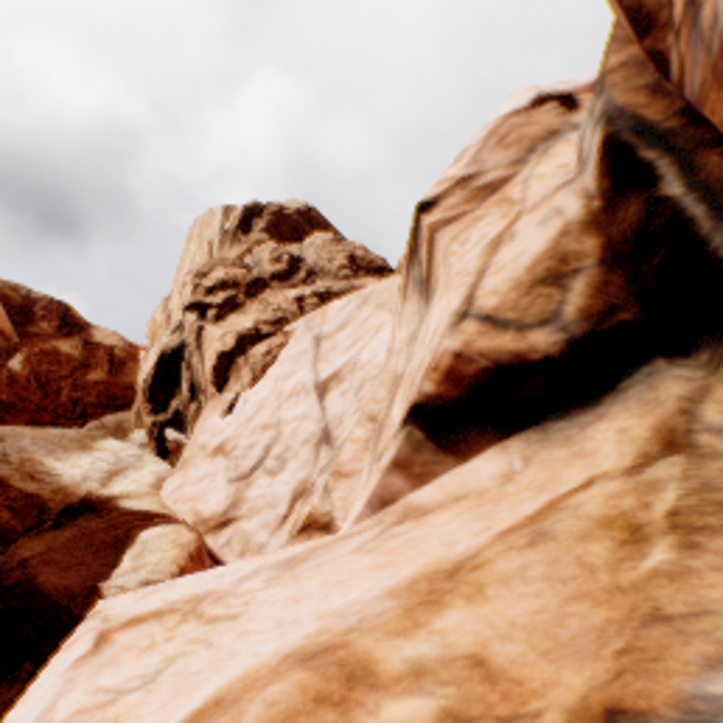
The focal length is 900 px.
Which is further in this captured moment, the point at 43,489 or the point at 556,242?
the point at 43,489

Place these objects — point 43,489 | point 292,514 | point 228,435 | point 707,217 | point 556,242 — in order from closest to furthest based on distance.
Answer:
point 707,217 < point 556,242 < point 292,514 < point 228,435 < point 43,489

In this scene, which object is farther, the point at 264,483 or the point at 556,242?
the point at 264,483

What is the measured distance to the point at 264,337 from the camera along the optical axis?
30963mm

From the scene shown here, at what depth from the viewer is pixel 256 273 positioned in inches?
1365

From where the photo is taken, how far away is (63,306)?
2499 inches

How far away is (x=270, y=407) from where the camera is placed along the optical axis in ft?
91.0

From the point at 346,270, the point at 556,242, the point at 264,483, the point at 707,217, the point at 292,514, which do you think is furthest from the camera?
the point at 346,270

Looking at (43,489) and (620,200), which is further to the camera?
(43,489)

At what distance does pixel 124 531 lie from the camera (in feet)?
82.6

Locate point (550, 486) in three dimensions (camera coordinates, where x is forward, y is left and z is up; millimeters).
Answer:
(7315, -1452, -1027)

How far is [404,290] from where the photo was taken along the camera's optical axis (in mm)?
12495

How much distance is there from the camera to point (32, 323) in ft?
200

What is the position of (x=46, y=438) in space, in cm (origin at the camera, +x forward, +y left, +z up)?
(3274, 1206, -293)

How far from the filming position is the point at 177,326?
36492 mm

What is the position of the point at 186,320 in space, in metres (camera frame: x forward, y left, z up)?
(33.36, 6.66, 1.40)

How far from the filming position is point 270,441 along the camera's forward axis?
26.7 m

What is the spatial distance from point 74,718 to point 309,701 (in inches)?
77.6

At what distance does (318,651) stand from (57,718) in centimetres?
213

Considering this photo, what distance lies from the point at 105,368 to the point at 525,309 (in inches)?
1541

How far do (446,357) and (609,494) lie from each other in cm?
212

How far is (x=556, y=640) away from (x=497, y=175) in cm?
696

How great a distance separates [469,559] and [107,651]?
10.3ft
